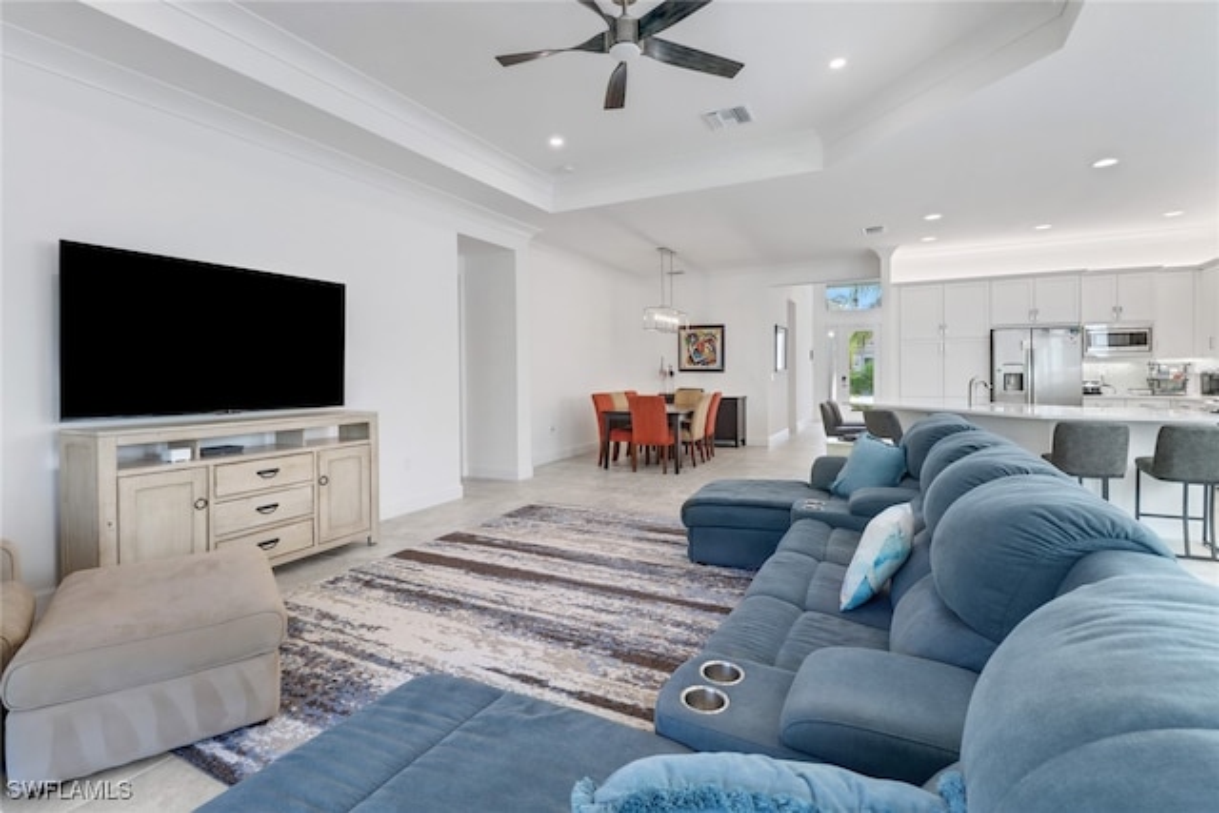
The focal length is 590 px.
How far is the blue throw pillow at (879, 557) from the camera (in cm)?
195.0
